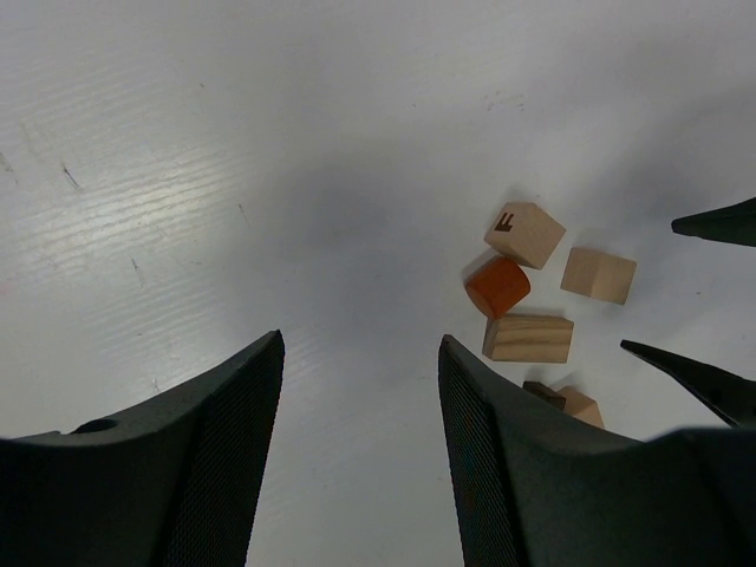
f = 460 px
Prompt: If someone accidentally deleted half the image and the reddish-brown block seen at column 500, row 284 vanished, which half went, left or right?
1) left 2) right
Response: 2

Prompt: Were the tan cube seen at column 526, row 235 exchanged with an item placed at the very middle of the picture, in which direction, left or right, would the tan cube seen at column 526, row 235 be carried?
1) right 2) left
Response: 2

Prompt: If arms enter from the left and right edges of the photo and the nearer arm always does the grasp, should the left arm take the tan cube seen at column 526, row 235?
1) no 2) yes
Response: 1

